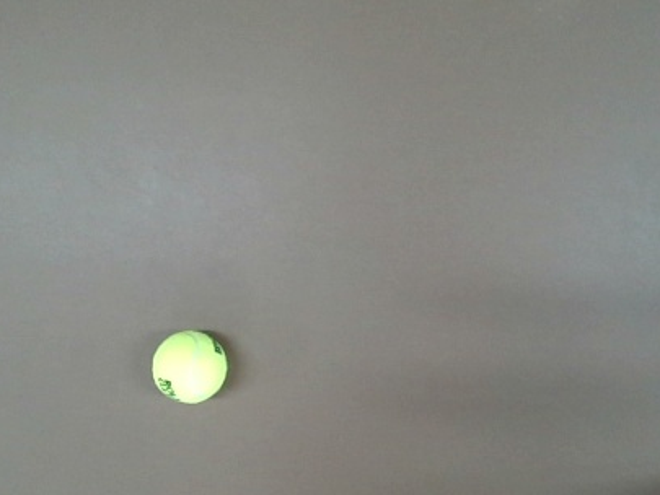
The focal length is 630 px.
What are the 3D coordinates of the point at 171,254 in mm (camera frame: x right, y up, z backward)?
(-155, -8, -622)

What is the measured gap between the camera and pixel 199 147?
2.036 ft

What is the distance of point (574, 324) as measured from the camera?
618 mm

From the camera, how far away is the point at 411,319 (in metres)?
0.62

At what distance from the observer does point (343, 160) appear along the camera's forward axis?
0.62m

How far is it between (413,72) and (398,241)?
16.1 centimetres

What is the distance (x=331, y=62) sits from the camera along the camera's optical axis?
24.34 inches

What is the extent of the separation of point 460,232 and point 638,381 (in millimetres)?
234

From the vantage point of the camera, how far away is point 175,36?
0.62 meters

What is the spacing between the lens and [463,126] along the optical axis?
617 mm

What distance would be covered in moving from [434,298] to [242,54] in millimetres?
299

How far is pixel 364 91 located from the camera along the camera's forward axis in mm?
618

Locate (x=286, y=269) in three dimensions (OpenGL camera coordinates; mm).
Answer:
(-43, -22, -621)

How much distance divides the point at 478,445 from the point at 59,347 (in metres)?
0.43

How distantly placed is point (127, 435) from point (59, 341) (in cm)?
11.7

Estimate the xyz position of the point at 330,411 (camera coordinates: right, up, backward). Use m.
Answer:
(0.000, -0.165, -0.622)

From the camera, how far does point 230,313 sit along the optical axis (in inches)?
24.49

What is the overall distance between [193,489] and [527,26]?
56.0 cm
